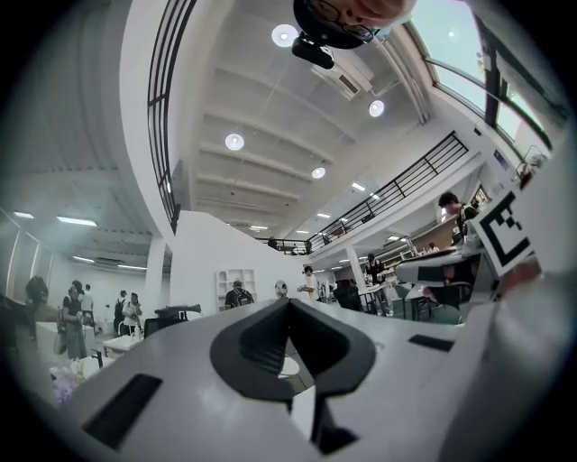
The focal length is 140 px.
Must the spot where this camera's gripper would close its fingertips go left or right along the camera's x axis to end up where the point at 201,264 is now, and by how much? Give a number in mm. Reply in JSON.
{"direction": "left", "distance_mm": 2487}

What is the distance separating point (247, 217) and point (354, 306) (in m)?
9.485

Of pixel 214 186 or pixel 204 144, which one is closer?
pixel 204 144

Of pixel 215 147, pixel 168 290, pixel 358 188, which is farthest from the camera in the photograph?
pixel 358 188

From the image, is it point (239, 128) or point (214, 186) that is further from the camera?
point (214, 186)

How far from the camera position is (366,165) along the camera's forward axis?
224.21 inches

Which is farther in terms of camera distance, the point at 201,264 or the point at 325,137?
the point at 325,137

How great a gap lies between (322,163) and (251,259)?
6367 millimetres

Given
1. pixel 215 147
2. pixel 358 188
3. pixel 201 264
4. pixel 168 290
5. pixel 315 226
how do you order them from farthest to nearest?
pixel 315 226
pixel 358 188
pixel 215 147
pixel 168 290
pixel 201 264

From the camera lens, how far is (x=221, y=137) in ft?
15.872

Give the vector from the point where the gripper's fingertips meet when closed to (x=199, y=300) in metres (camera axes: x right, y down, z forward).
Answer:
(-2.334, 1.780, 2.868)

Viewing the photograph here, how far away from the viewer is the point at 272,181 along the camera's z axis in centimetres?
786.1

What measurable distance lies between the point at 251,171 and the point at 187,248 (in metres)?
5.118

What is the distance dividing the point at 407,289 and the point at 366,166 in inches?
228.69

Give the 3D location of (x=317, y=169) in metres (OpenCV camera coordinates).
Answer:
(1.250, -2.601, 5.432)

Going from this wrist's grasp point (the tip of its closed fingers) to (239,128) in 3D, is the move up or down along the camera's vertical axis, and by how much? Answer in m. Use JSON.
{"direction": "up", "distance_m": 4.249}

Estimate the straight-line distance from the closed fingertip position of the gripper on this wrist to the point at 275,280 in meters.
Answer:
4.679

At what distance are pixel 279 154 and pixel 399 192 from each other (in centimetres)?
570.7

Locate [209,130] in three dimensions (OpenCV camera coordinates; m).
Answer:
(-3.231, -4.110, 4.387)

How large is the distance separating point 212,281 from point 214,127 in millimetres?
5767

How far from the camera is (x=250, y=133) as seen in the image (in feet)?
16.419

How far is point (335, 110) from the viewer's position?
4.273 metres

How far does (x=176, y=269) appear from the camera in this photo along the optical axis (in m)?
3.060

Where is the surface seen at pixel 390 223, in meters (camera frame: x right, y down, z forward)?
(3.888, -0.265, 4.459)

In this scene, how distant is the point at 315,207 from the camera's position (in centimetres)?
854.1

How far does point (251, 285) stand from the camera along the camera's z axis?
384.4cm

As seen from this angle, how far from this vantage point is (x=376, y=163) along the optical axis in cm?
535.3
